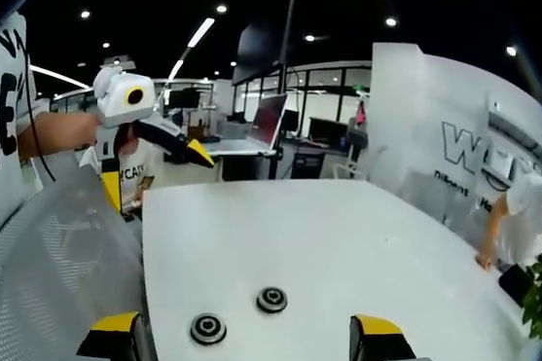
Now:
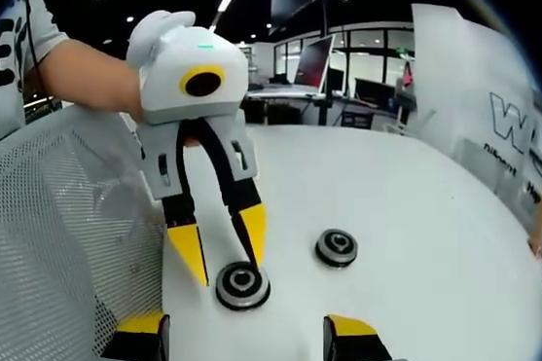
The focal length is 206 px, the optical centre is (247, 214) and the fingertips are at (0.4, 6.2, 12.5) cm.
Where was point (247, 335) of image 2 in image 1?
out of view
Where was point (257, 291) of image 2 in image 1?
[218, 332]
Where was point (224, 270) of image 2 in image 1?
[196, 318]
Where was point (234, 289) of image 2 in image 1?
[203, 331]
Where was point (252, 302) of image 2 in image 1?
[216, 339]
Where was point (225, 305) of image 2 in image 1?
[197, 341]
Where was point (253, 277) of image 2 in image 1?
[215, 323]
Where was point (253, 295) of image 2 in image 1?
[215, 334]
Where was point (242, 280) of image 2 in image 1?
[208, 325]
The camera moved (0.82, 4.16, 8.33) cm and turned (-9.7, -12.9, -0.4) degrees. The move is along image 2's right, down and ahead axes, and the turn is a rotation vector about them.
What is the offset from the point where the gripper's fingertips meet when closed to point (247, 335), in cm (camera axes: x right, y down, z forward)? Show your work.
Same point in image 1: out of view, so can't triangulate
Depth by eye: about 13.6 cm
Right of the camera: about 0.0 cm
Down from the camera: about 9.1 cm
From the fingertips = (right, down, depth) - fingertips = (0.0, 9.1, 13.6) - (0.4, 6.2, 12.5) = (-0.4, 2.9, 1.1) cm
Would closing now pinch that exact spot? no
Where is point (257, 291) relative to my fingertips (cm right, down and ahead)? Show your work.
Same point in image 1: (218, 332)
Lens distortion: too large to triangulate
Depth by eye: about 14.8 cm
Right of the camera: about 0.8 cm
Down from the camera: about 5.8 cm
From the fingertips = (right, down, depth) - fingertips = (0.8, 5.8, 14.8) - (0.4, 6.2, 12.5) = (0.4, -0.4, 2.3) cm
Would closing now pinch that exact spot? no
